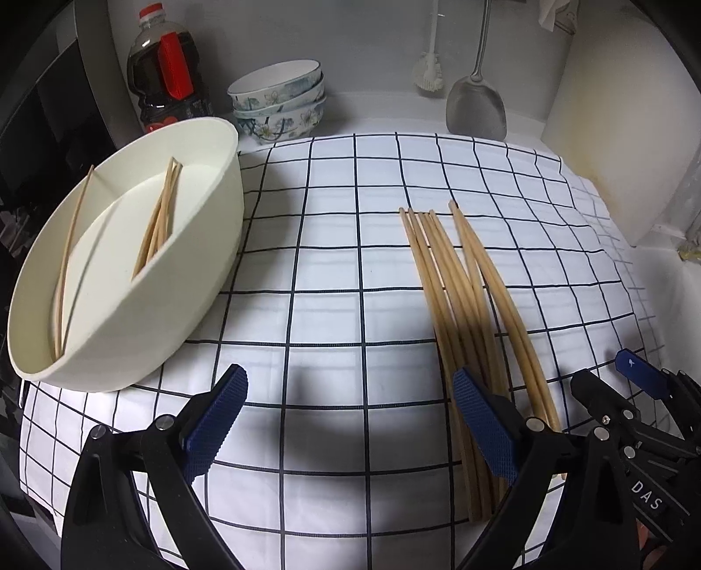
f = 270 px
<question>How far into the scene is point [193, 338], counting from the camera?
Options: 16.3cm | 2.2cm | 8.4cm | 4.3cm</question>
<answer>16.3cm</answer>
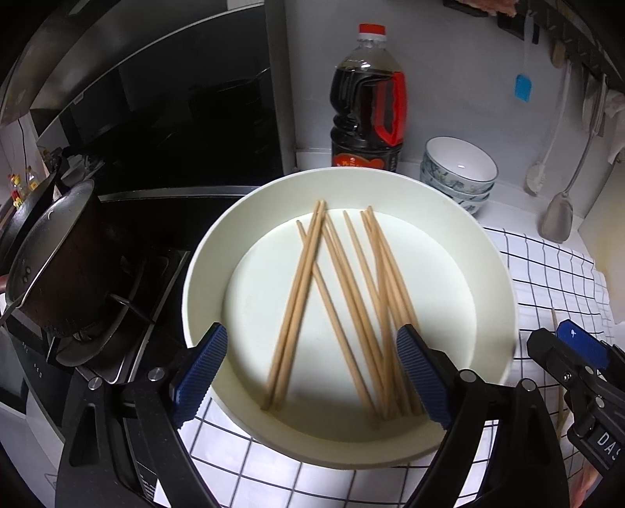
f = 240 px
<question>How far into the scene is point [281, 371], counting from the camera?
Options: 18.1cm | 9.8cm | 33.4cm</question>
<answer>18.1cm</answer>
